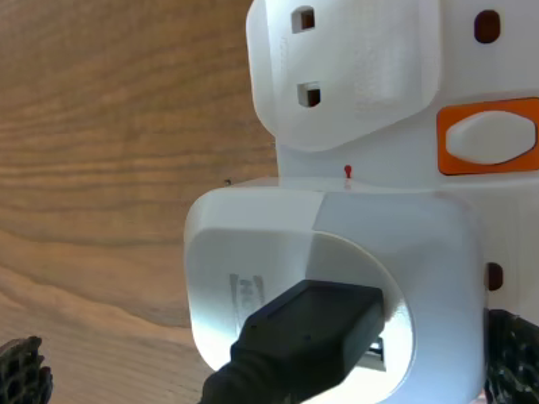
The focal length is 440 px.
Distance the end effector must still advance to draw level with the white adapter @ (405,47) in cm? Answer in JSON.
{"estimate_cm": 2.8}

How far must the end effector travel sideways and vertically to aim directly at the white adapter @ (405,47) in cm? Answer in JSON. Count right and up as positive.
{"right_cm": 3.5, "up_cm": 6.2}

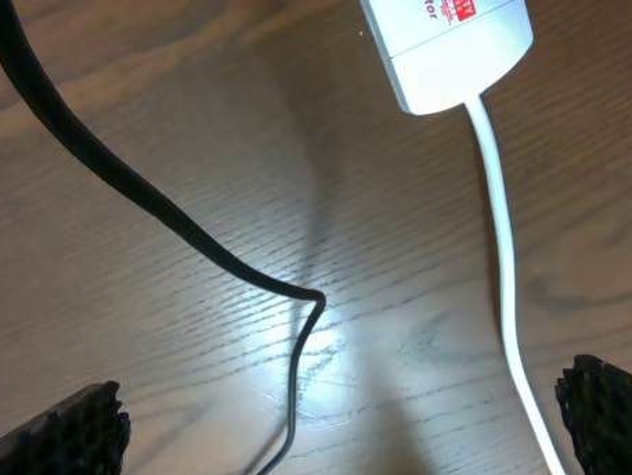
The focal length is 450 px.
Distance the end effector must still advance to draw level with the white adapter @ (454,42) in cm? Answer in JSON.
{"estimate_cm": 13.9}

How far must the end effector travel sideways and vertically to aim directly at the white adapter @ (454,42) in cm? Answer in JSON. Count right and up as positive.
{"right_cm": 5.4, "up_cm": 7.2}

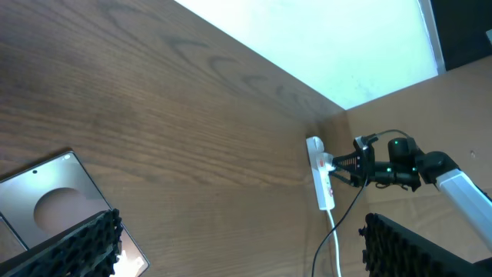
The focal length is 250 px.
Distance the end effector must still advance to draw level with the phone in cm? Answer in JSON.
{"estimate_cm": 12.8}

